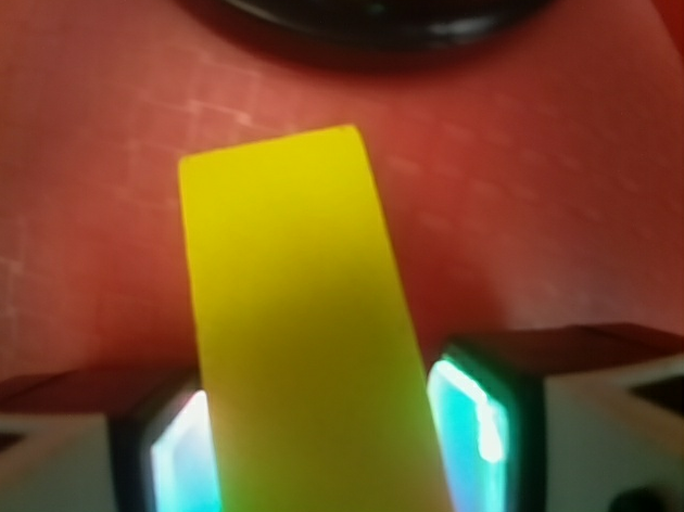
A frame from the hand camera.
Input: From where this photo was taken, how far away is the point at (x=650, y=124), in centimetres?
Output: Depth: 7 centimetres.
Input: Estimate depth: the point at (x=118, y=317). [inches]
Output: About 2 inches.
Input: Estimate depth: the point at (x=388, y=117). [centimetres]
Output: It's about 6 centimetres away.
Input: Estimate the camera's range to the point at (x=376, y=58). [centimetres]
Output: I'd say 6 centimetres.
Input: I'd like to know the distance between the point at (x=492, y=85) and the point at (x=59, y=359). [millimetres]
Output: Looks like 93 millimetres.
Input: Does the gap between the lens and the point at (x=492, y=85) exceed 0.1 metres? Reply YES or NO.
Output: NO
